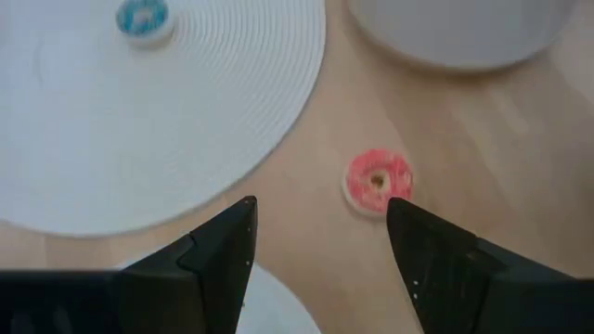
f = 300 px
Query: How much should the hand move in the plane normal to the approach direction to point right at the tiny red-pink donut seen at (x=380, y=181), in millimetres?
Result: right by 47 mm, down by 26 mm
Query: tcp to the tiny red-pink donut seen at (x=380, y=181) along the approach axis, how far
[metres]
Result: approx. 0.095 m
